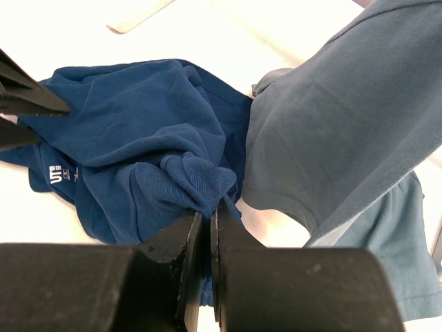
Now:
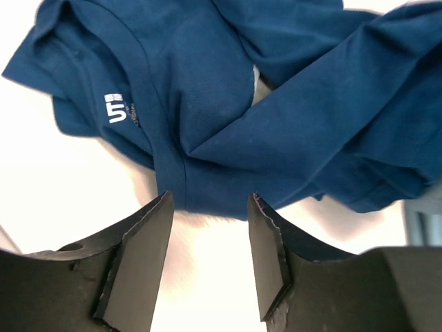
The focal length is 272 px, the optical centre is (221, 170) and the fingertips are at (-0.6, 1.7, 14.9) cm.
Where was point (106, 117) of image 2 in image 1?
[49, 180]
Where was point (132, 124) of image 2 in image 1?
[68, 183]
